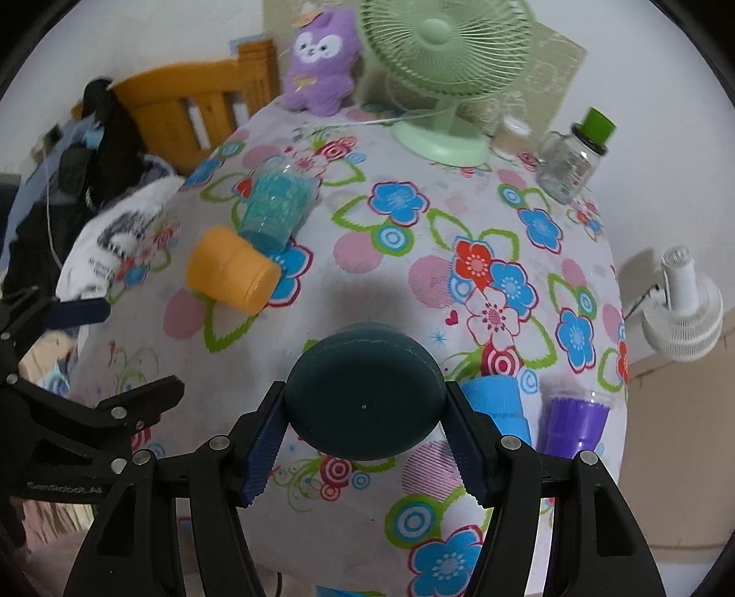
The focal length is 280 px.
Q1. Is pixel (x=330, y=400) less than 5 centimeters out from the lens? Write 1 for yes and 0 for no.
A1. 0

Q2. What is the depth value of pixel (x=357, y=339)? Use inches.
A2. Close to 3.8 inches.

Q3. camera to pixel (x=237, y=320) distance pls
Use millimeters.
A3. 260 millimeters from the camera.

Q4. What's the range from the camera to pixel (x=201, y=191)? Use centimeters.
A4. Pixel (x=201, y=191) sits about 32.9 centimeters away.

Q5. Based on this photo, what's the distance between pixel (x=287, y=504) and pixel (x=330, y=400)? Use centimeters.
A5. My estimate is 17.7 centimeters.

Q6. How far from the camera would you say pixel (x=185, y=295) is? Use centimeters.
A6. That's 26.6 centimeters.

